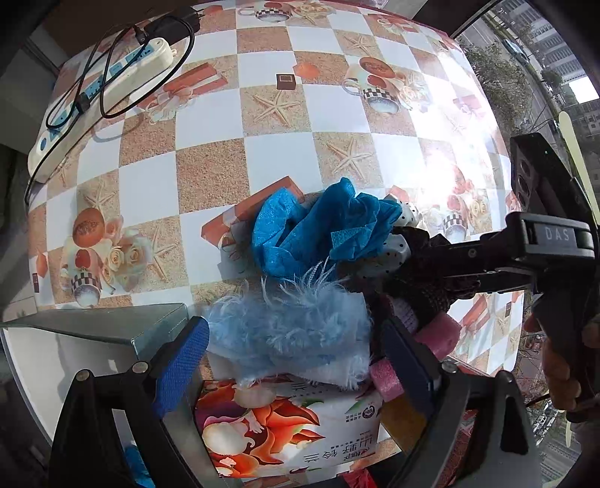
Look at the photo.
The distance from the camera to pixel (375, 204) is 5.5 in.
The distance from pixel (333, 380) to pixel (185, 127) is 9.6 in.
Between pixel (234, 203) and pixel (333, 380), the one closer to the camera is pixel (333, 380).
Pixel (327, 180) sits 8.0 in from the camera.
